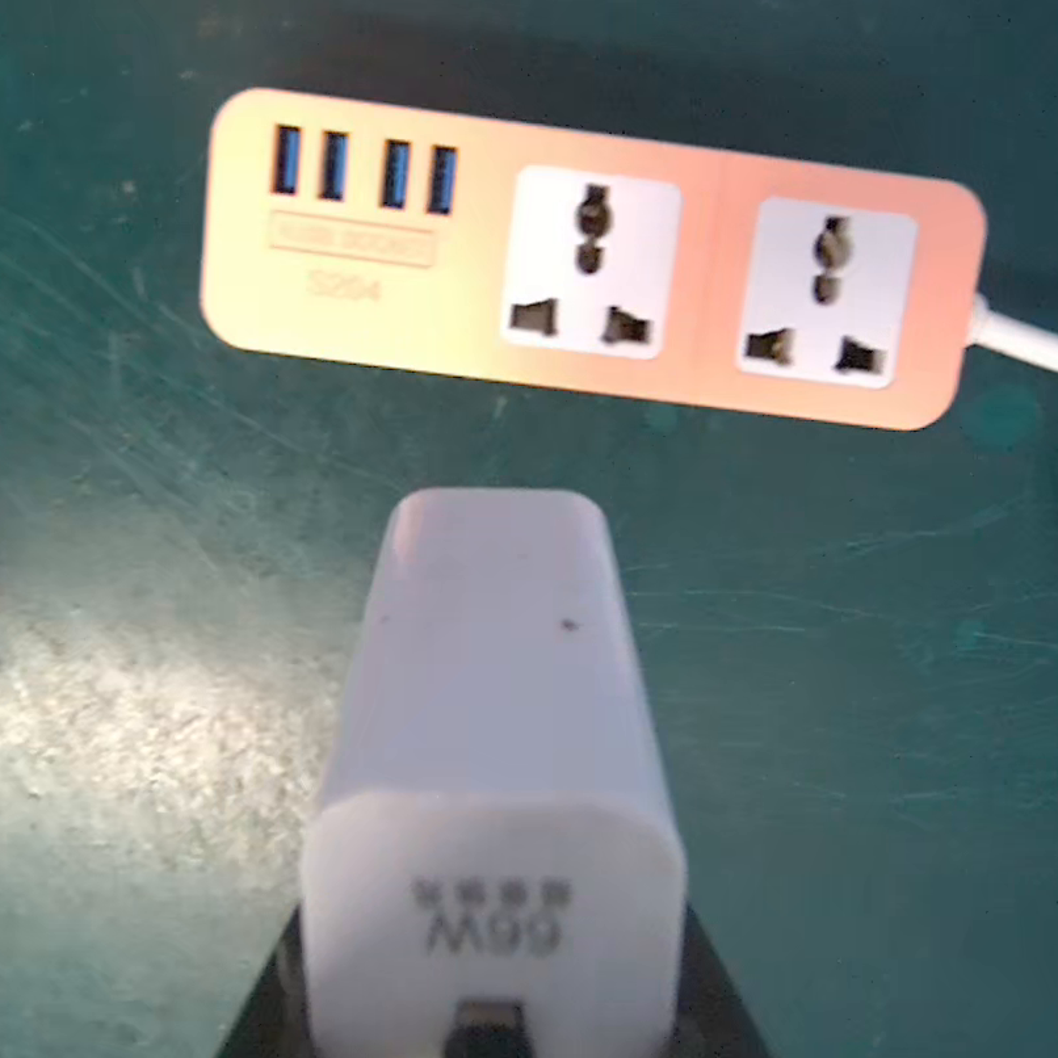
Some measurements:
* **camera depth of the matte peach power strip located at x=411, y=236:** 7.1 in.
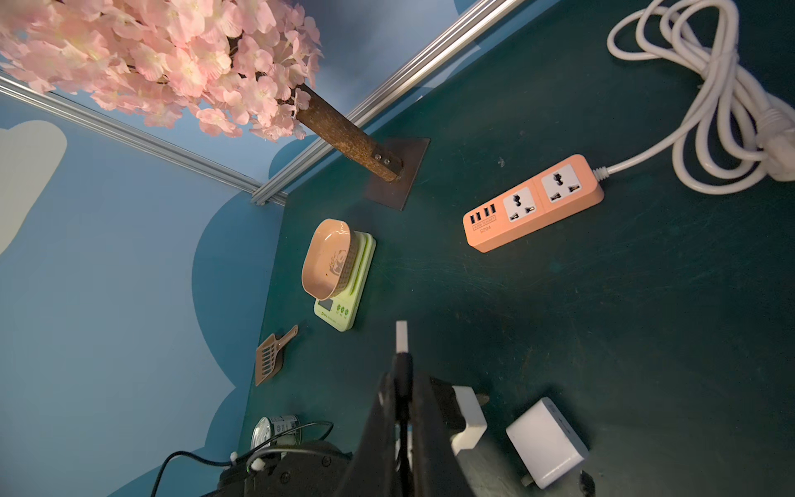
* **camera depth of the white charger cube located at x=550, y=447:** 10.2 in.
